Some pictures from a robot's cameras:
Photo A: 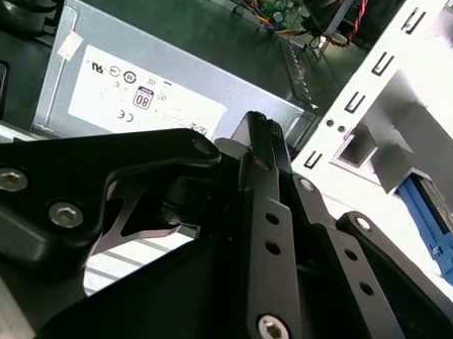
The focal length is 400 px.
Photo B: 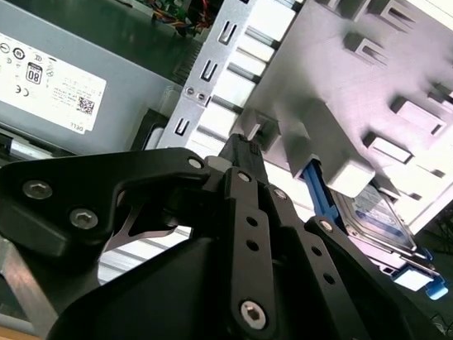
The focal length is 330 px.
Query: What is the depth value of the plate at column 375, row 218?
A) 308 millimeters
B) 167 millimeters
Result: A) 308 millimeters
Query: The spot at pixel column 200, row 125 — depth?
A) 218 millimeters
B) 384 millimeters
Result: B) 384 millimeters
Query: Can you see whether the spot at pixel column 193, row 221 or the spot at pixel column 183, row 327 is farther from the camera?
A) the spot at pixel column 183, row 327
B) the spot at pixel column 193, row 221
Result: B) the spot at pixel column 193, row 221
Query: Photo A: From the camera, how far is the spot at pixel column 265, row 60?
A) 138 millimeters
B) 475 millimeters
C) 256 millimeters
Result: C) 256 millimeters
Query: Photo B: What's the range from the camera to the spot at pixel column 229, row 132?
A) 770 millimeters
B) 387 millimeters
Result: B) 387 millimeters
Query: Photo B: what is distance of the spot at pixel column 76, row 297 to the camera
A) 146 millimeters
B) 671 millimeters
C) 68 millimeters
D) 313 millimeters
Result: C) 68 millimeters
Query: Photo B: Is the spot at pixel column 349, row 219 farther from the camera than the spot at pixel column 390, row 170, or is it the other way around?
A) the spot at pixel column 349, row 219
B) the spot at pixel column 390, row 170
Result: B) the spot at pixel column 390, row 170
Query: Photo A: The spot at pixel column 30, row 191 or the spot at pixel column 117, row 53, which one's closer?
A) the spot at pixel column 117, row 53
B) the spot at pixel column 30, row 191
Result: B) the spot at pixel column 30, row 191
